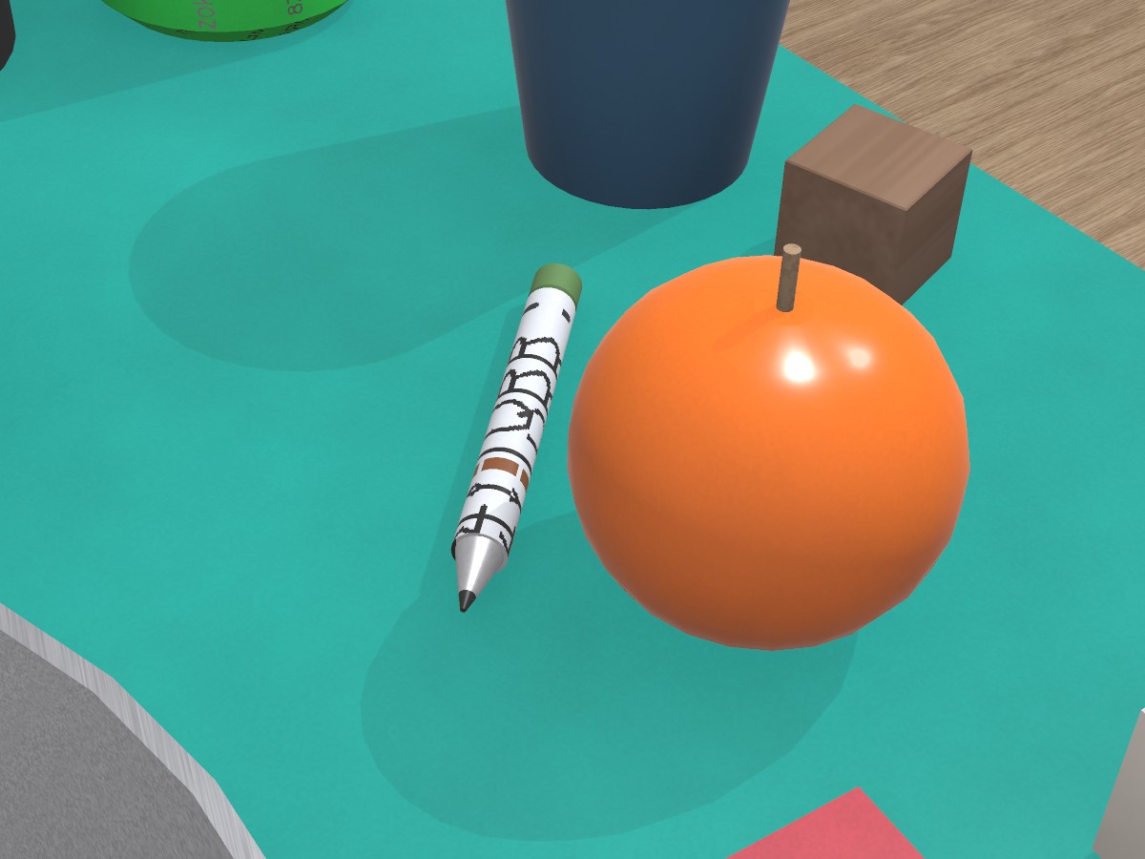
<question>Estimate depth: point (884, 87).
1) 128 in
2) 84 in</question>
<answer>2) 84 in</answer>
<question>Estimate depth: the cube located at (874, 200).
1) 13 in
2) 9 in</question>
<answer>1) 13 in</answer>
<question>Estimate depth: point (826, 625).
1) 20 in
2) 37 in
3) 6 in
4) 11 in</question>
<answer>4) 11 in</answer>
<question>Estimate depth: point (830, 544).
1) 3 in
2) 5 in
3) 19 in
4) 10 in</question>
<answer>4) 10 in</answer>
